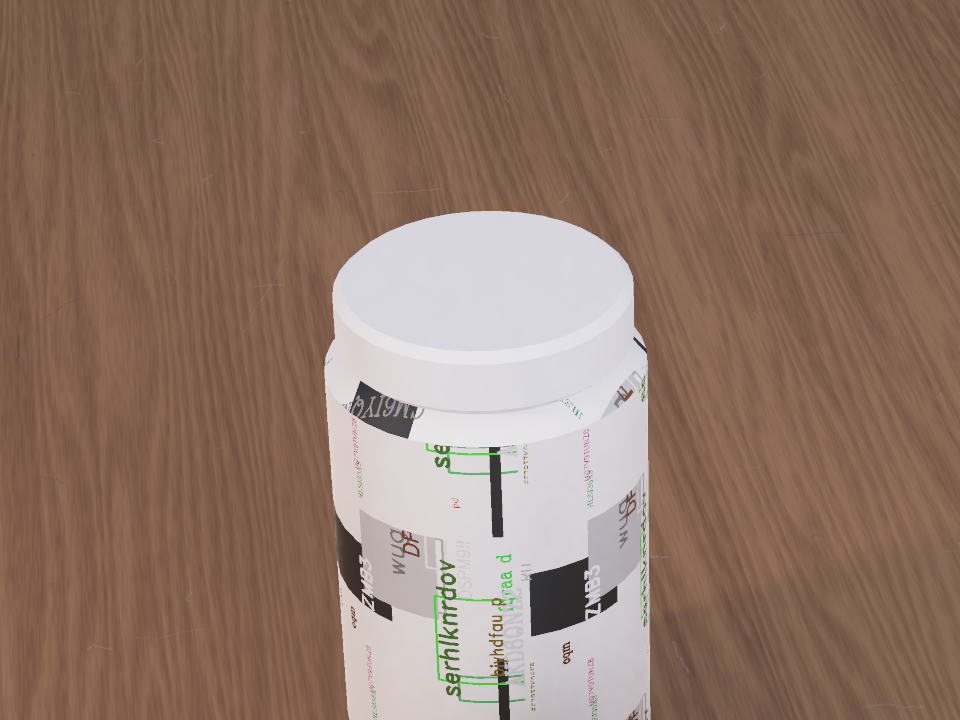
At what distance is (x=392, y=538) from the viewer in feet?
2.204

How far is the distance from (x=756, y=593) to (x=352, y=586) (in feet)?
0.451

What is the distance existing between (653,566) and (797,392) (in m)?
0.091

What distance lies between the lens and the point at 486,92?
103.4 centimetres

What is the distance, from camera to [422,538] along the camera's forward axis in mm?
667

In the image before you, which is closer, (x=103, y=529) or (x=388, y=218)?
(x=103, y=529)

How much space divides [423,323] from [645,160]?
0.344 m

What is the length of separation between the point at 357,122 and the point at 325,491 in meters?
0.213

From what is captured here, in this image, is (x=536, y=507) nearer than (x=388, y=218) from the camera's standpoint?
Yes

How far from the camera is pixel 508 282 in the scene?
66.9 cm

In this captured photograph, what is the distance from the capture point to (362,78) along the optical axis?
41.16 inches

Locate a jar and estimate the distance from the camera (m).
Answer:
(490, 473), 0.655 m

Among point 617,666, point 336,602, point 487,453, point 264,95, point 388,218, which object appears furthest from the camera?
point 264,95

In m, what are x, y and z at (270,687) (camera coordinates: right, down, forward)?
(-0.050, 0.078, 0.764)

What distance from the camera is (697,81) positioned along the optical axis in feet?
3.396

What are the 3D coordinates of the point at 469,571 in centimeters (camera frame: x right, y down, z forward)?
(-0.2, 4.4, 66.8)

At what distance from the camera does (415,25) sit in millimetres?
1079

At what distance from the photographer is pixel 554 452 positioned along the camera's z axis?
65.6 centimetres
